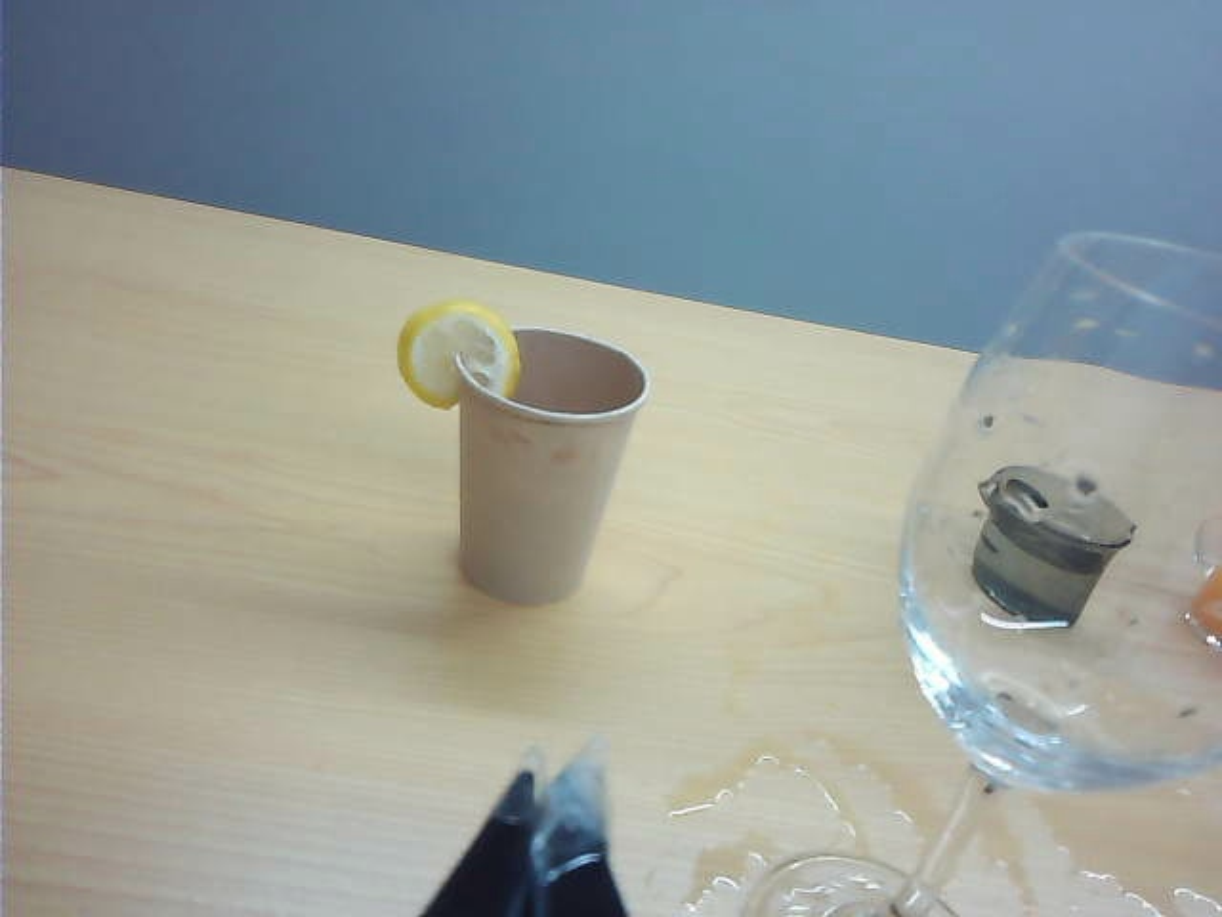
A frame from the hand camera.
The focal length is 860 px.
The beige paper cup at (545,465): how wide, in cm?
6.0 centimeters
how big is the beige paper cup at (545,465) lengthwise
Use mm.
111 millimeters
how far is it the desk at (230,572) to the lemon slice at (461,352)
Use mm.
123 millimeters
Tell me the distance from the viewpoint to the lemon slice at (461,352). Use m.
0.319 meters
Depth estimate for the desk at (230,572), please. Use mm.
332 millimeters
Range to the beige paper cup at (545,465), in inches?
12.0 inches
